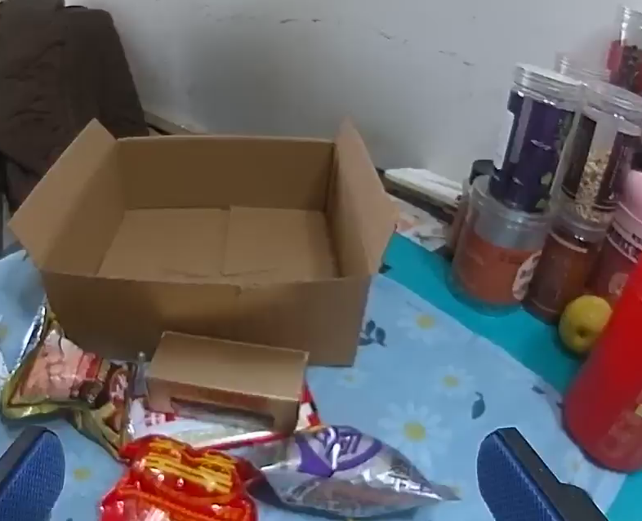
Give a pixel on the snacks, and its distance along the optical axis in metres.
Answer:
(193, 484), 0.250 metres

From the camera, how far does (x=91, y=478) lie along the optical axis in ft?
0.890

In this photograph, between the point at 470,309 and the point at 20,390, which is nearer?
the point at 20,390

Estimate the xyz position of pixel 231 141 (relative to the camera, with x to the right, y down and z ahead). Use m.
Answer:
(-0.092, -0.125, 0.510)

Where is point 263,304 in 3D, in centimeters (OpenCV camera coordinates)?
(-3.8, 2.9, 33.0)

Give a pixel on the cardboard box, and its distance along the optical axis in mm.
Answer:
(217, 246), 493 mm

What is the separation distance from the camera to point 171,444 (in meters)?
0.265

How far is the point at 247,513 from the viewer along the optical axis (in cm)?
25.2

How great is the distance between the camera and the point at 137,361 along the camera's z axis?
346 mm

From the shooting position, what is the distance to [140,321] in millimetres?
334

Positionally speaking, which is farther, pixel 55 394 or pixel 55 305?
pixel 55 305

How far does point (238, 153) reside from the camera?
0.519 m

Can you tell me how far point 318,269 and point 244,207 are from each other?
0.432ft

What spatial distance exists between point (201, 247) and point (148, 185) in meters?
0.105

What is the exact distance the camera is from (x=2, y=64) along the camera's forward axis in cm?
72.0

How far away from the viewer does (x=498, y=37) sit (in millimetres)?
553

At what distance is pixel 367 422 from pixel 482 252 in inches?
7.62

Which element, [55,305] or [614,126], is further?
[614,126]

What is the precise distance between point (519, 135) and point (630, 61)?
18.7 cm
